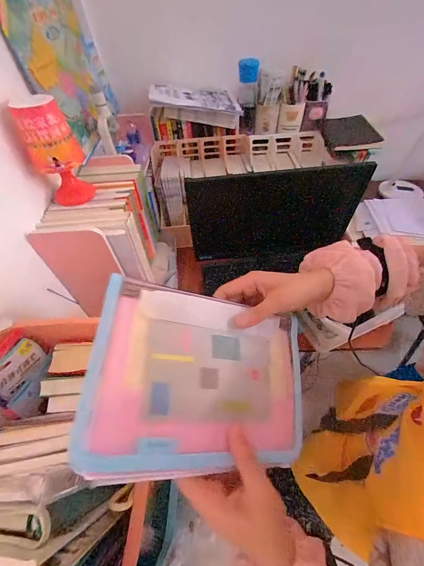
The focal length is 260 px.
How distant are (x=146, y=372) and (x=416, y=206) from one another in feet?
4.558

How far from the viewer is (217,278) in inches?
34.05

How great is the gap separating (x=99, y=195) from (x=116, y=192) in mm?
38

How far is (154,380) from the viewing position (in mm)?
225

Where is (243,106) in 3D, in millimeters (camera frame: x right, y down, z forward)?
(109, -608, 889)

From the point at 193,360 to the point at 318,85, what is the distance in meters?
1.100

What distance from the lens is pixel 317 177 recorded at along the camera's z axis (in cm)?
65.7

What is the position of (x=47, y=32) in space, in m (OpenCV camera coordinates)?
(-0.373, -0.566, 0.584)

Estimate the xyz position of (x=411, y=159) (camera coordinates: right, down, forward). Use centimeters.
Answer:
(98.0, -60.3, 126.3)

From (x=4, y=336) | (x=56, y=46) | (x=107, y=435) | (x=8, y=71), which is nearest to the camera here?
(x=107, y=435)

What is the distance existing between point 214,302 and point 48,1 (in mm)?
840

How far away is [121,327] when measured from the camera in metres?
0.251

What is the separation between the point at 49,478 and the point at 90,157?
0.698 metres

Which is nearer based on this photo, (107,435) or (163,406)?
(107,435)

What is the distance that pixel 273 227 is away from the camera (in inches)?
30.54

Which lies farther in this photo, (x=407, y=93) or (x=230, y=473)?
(x=407, y=93)

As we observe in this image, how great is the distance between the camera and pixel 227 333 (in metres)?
0.283

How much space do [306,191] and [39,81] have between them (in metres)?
0.653

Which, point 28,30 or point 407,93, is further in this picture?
point 407,93

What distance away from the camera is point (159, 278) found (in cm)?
75.4

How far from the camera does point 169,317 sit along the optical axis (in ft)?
0.859

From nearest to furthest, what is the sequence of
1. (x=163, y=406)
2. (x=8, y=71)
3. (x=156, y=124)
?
(x=163, y=406), (x=8, y=71), (x=156, y=124)

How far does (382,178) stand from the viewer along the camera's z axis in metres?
1.362
